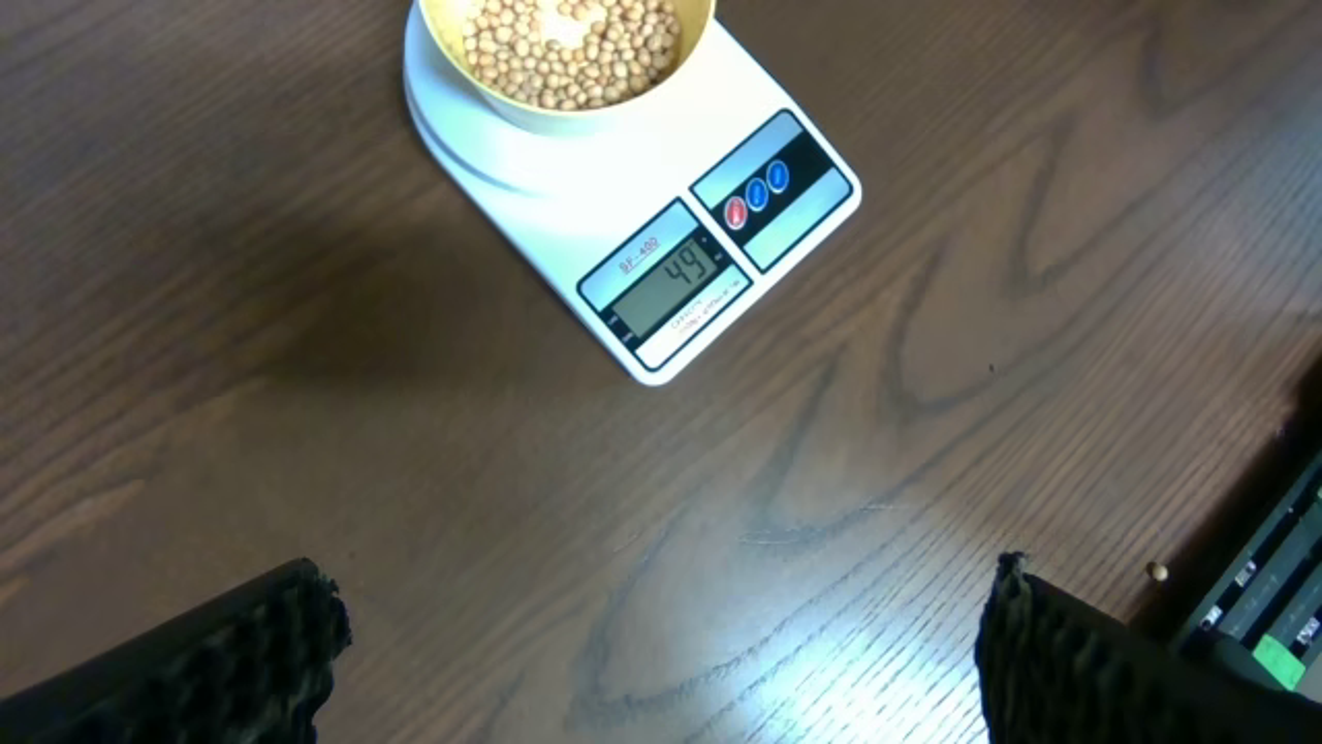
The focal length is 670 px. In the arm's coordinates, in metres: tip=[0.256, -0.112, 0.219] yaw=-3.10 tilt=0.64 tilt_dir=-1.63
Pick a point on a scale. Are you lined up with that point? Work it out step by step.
Scale: pixel (664, 213)
Where the gripper would land if lowered straight down: (625, 530)
Error right in the image ≈ 0.014 m
Error up in the image ≈ 0.149 m
Image right, in the arm's axes = (cos(yaw), sin(yaw)) = (cos(-3.10), sin(-3.10)) = (-0.999, -0.042)
Image up, in the arm's axes = (-sin(yaw), cos(yaw)) = (0.042, -0.999)
Move = error right × image right + error up × image up = 0.014 × (-0.999, -0.042) + 0.149 × (0.042, -0.999) = (-0.008, -0.149) m
Target = tip + move = (0.256, -0.112) + (-0.008, -0.149) = (0.248, -0.261) m
Distance to move = √((-0.008)² + (-0.149)²) = 0.149 m
Lined up (within 0.02 m)? 0.149 ≥ 0.02, so no
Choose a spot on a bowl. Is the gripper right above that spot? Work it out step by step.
Bowl: pixel (529, 116)
Where the gripper would land if lowered straight down: (625, 530)
Error right in the image ≈ -0.044 m
Error up in the image ≈ 0.165 m
Image right, in the arm's axes = (cos(yaw), sin(yaw)) = (cos(-3.10), sin(-3.10)) = (-0.999, -0.042)
Image up, in the arm's axes = (-sin(yaw), cos(yaw)) = (0.042, -0.999)
Move = error right × image right + error up × image up = -0.044 × (-0.999, -0.042) + 0.165 × (0.042, -0.999) = (0.051, -0.163) m
Target = tip + move = (0.256, -0.112) + (0.051, -0.163) = (0.307, -0.275) m
Distance to move = √(0.051² + (-0.163)²) = 0.171 m
Lined up (within 0.02 m)? 0.171 ≥ 0.02, so no
